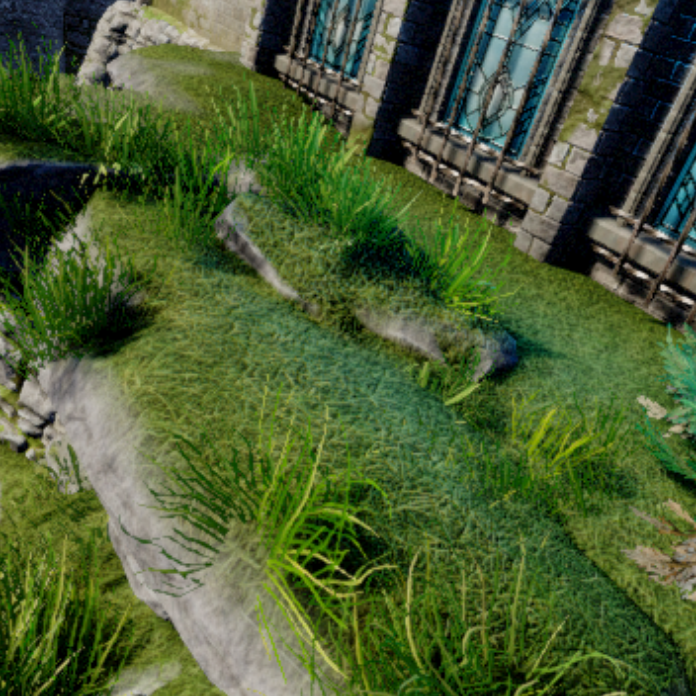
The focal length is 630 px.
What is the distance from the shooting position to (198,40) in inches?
452

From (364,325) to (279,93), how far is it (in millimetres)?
5907

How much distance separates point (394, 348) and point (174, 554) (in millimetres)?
2091

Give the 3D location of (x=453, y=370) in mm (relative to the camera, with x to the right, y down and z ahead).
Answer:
(733, 143, 4295)

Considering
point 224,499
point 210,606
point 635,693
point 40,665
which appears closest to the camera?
point 635,693

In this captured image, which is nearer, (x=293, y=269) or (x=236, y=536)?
(x=236, y=536)

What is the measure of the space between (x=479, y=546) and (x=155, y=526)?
5.08 ft

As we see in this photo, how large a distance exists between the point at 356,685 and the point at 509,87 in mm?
6481

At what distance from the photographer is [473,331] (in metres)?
4.58

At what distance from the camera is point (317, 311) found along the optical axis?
4.52 metres

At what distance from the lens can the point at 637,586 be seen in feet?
10.8

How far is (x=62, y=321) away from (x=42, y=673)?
1.98 metres

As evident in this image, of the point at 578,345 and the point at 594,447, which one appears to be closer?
the point at 594,447

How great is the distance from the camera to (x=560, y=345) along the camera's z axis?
5077 mm

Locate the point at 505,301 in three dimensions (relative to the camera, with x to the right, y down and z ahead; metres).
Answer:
(1.39, -0.42, 5.49)

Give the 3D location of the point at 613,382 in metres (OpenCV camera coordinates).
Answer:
(2.04, 0.25, 4.75)

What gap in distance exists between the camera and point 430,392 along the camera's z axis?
13.9 ft

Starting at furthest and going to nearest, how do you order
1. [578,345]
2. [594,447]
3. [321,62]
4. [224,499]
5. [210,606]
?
[321,62]
[578,345]
[594,447]
[224,499]
[210,606]

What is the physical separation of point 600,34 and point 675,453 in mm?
4391

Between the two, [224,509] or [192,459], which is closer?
[224,509]

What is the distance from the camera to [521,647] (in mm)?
2565

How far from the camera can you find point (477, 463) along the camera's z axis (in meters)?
3.65

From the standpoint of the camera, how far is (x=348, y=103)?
8671 millimetres
